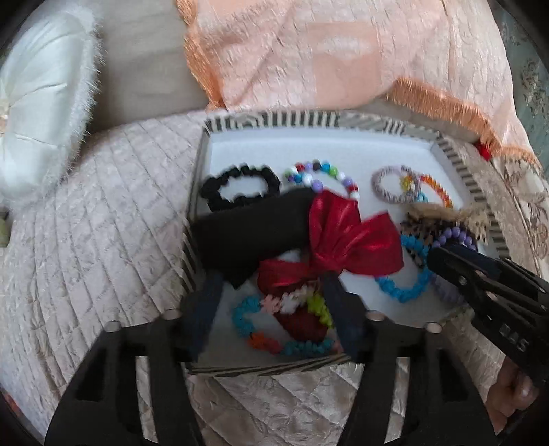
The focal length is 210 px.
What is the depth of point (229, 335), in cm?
12.8
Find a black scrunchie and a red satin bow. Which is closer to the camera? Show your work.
Black scrunchie: pixel (212, 185), depth ~ 16.4 cm
Red satin bow: pixel (366, 248), depth ~ 13.4 cm
Comparison: 13.4 < 16.4
Answer: red satin bow
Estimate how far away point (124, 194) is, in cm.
19.5
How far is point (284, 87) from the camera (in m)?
0.260
